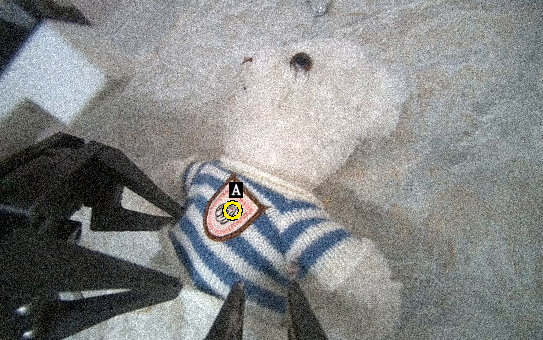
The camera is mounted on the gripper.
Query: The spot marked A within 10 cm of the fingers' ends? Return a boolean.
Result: true
